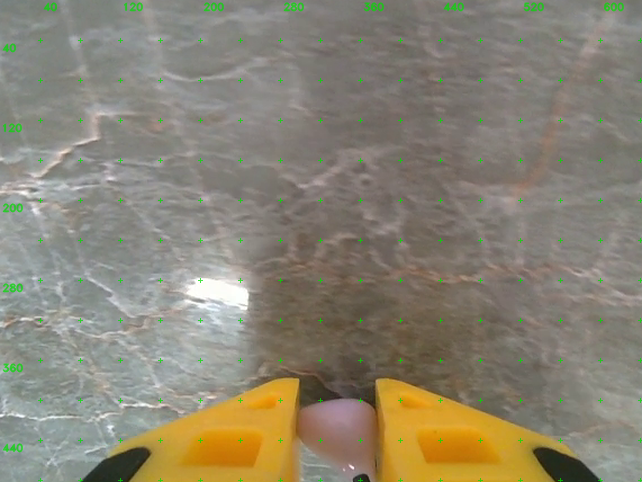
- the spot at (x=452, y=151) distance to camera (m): 0.07
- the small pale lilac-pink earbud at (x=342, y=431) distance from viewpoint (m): 0.08
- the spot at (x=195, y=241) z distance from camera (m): 0.09
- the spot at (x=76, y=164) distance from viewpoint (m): 0.09
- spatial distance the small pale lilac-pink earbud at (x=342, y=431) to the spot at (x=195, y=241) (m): 0.05
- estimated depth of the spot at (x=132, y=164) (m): 0.08
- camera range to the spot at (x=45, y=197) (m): 0.09
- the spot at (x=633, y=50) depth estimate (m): 0.06
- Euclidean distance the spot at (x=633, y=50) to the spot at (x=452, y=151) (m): 0.03
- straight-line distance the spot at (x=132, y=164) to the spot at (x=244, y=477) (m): 0.06
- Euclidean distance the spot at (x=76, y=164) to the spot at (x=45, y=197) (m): 0.01
